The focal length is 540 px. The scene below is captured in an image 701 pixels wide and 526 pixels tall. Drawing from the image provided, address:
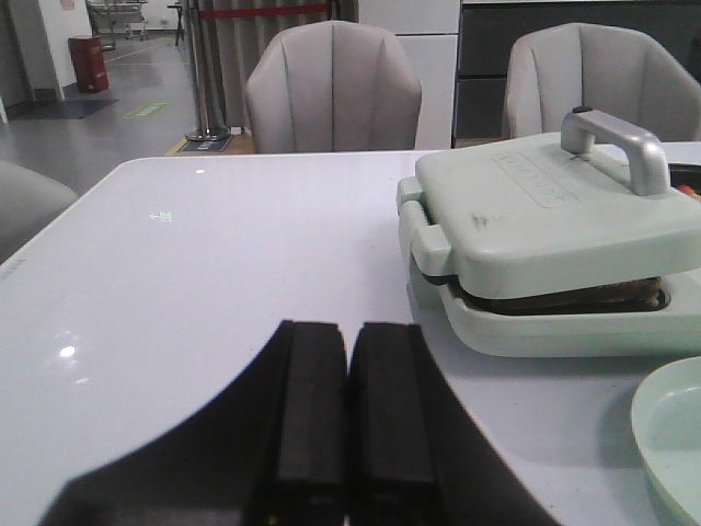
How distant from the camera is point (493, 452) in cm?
7.8

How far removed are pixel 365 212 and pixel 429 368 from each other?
577mm

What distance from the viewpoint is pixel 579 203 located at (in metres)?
0.379

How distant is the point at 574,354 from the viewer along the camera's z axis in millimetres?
364

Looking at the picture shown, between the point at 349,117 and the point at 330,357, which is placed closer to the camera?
the point at 330,357

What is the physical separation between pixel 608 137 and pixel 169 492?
1.334 ft

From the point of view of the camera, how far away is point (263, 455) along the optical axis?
7.1 centimetres

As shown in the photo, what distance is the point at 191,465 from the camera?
6.8cm

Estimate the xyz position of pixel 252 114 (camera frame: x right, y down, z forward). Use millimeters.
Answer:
(-269, -337, 1463)

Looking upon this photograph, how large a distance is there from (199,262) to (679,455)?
0.434 meters

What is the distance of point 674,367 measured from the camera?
1.172 ft

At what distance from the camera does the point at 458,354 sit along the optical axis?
40.6cm

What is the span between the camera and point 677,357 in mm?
376

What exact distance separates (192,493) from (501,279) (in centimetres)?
29.7

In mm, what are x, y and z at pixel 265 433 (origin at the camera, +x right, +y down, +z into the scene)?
(-12, 27, 76)

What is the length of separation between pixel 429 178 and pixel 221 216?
0.969 ft

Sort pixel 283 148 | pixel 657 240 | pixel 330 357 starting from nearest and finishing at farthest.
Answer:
1. pixel 330 357
2. pixel 657 240
3. pixel 283 148

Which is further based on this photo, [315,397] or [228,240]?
[228,240]

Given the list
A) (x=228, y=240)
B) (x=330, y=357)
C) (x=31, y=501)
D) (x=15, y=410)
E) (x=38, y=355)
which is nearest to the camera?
(x=330, y=357)

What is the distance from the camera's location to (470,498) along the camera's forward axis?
68 mm

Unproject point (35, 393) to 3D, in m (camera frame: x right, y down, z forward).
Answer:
(-0.220, 0.108, 0.378)

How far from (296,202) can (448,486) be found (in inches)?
25.57

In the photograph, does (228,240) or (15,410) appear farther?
(228,240)
